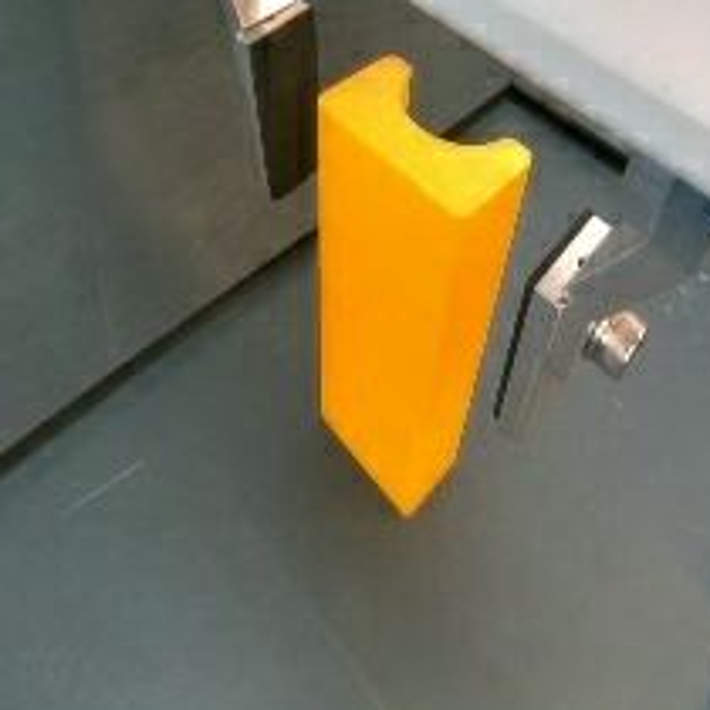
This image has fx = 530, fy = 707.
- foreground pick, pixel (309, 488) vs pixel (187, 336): pixel (309, 488)
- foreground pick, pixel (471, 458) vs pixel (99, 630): pixel (99, 630)
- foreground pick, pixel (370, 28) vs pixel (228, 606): pixel (228, 606)
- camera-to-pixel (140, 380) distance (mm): 212
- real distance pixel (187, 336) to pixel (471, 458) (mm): 123
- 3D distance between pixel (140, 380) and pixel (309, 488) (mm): 78
